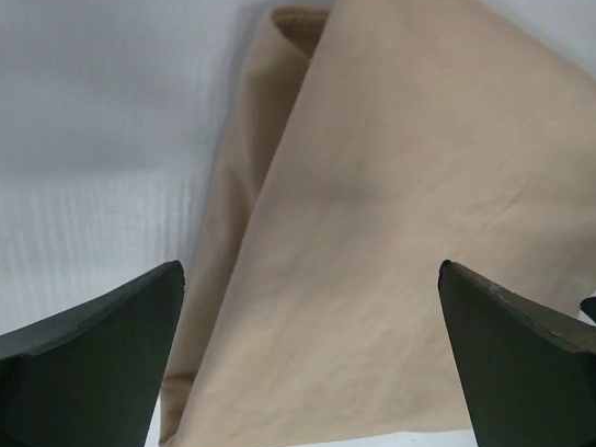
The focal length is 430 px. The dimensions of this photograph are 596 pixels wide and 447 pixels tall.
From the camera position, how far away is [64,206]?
18.4cm

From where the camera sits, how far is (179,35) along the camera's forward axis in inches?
6.58

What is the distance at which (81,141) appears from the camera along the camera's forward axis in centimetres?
17.4

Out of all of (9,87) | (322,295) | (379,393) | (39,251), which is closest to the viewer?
(9,87)

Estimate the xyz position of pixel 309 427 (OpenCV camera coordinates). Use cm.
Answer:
(0.7, 13.0, 27.2)

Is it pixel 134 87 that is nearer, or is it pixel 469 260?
pixel 134 87

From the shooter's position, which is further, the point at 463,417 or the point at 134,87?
the point at 463,417

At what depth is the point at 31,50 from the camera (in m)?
0.15

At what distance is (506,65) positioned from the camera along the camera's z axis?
0.21 meters

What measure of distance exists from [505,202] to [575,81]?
75 mm

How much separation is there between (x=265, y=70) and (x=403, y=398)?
0.24 m

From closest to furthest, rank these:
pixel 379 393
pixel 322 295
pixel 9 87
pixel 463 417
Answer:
pixel 9 87
pixel 322 295
pixel 379 393
pixel 463 417

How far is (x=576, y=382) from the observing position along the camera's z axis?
7.0cm

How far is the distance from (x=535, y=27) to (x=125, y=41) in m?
0.20

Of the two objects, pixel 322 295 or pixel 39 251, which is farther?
pixel 322 295

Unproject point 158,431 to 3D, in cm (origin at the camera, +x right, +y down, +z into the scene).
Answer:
(-8.3, 12.3, 25.5)

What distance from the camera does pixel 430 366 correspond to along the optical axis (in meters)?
0.29

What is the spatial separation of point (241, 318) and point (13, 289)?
10.1cm

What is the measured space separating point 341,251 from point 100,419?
14.2cm

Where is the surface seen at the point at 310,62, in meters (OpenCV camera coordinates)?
(0.005, -0.065, 0.174)

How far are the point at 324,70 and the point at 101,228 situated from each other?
119 mm

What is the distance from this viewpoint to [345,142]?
0.19 m

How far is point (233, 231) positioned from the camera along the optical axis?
20.0 cm
